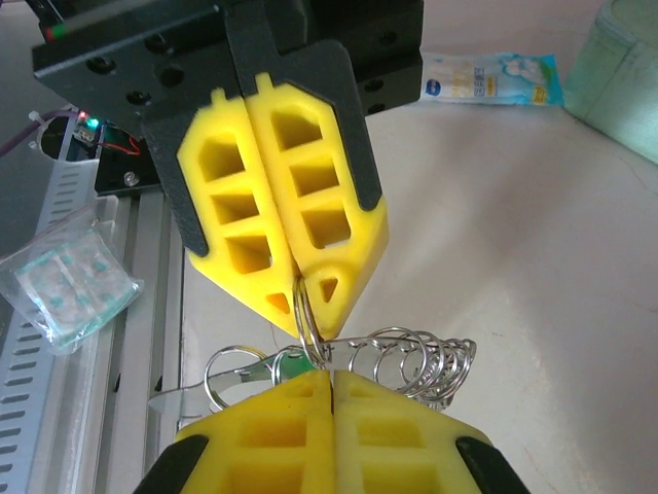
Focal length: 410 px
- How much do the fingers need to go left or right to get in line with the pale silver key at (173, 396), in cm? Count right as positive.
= -11
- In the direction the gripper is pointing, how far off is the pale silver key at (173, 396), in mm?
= 129
